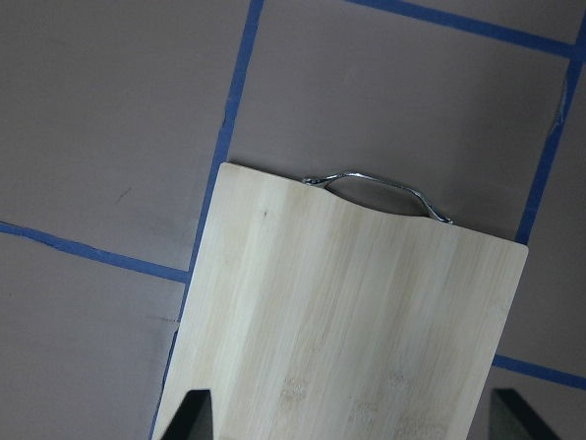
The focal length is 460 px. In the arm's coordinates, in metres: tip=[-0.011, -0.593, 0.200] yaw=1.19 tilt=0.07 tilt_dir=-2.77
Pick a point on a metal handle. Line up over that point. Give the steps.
Metal handle: at (312, 181)
Where the gripper would land: (340, 297)
Gap right in the image: about -0.020 m
Gap up in the image: about 0.089 m
Image right, in the arm's axes = (cos(yaw), sin(yaw)) = (cos(1.19), sin(1.19)) = (0.372, 0.928)
Image up, in the arm's axes = (-sin(yaw), cos(yaw)) = (-0.928, 0.372)
Move = gap right * image right + gap up * image up = -0.020 * (0.372, 0.928) + 0.089 * (-0.928, 0.372) = (-0.090, 0.015) m
New position = tip + move = (-0.011, -0.593) + (-0.090, 0.015) = (-0.101, -0.578) m
Length of the move = sqrt((-0.090)^2 + 0.015^2) = 0.091 m
Lined up already (within 0.02 m)? 0.091 >= 0.02, so no
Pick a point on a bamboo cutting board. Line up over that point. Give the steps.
Bamboo cutting board: at (342, 325)
Where the gripper would land: (340, 297)
Gap right in the image: about 0.001 m
Gap up in the image: about -0.022 m
Image right, in the arm's axes = (cos(yaw), sin(yaw)) = (cos(1.19), sin(1.19)) = (0.372, 0.928)
Image up, in the arm's axes = (-sin(yaw), cos(yaw)) = (-0.928, 0.372)
Move = gap right * image right + gap up * image up = 0.001 * (0.372, 0.928) + (-0.022) * (-0.928, 0.372) = (0.021, -0.007) m
New position = tip + move = (-0.011, -0.593) + (0.021, -0.007) = (0.010, -0.600) m
Length of the move = sqrt(0.021^2 + (-0.007)^2) = 0.022 m
Lined up already (within 0.02 m)? 0.022 >= 0.02, so no
